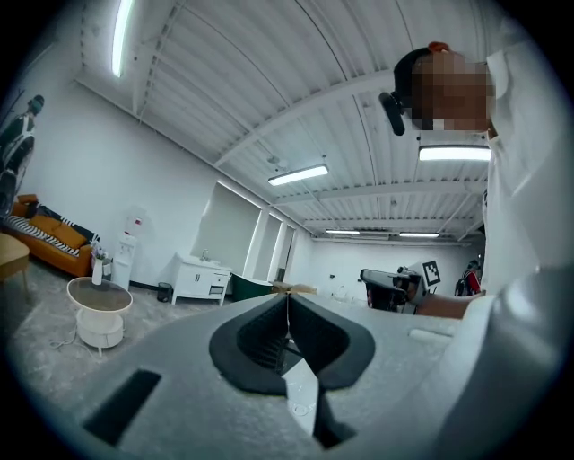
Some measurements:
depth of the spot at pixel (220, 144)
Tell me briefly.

Roughly 2.23 m.

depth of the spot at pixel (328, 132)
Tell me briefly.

Roughly 1.62 m.

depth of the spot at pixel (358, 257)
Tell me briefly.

Roughly 4.97 m.

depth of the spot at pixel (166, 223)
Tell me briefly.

Roughly 2.05 m.

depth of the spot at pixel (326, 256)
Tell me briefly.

Roughly 5.77 m.

